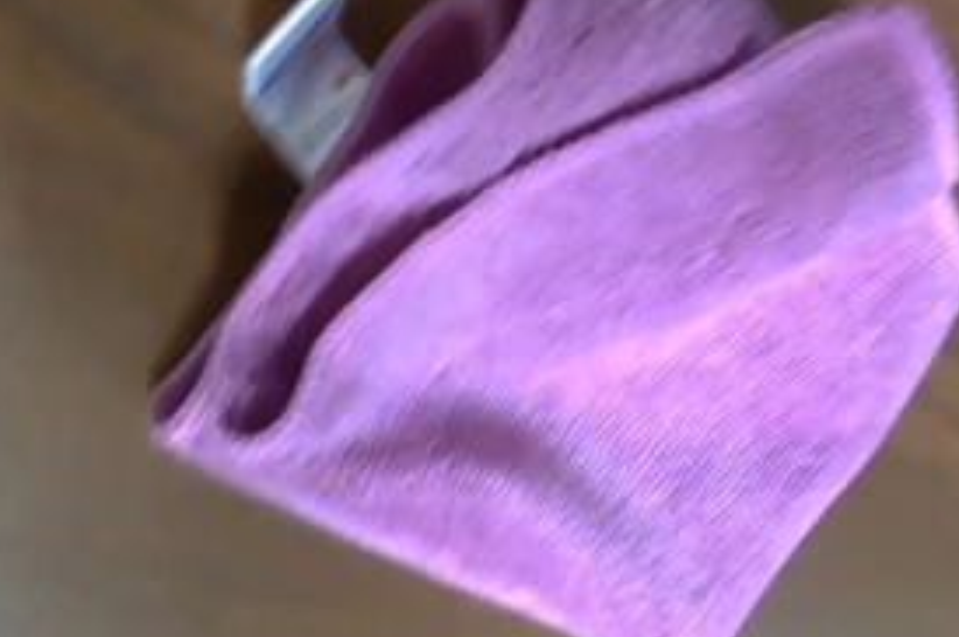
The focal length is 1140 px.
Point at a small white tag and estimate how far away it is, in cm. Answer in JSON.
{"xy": [309, 78], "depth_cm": 20.7}
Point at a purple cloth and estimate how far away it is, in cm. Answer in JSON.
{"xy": [558, 365], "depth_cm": 22.2}
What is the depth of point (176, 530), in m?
0.226
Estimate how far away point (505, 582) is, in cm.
23.6
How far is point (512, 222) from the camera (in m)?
0.184
